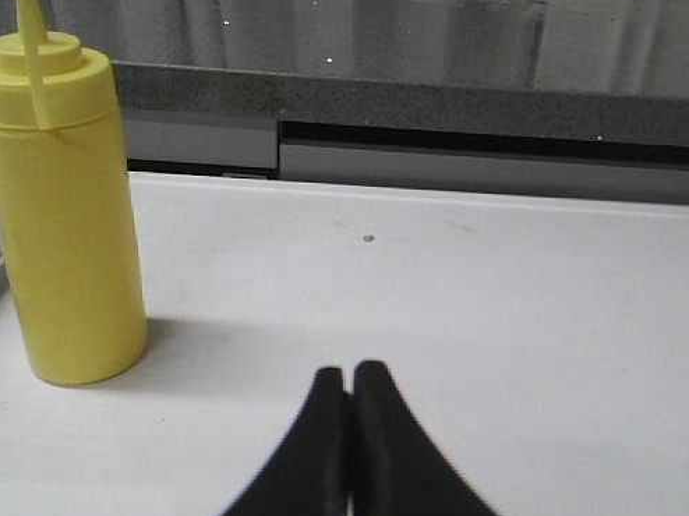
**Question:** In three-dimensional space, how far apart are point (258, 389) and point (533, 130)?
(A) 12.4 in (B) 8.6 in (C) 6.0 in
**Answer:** A

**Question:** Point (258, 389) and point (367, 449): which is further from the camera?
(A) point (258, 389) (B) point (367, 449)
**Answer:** A

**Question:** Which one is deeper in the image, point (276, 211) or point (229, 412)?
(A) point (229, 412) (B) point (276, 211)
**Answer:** B

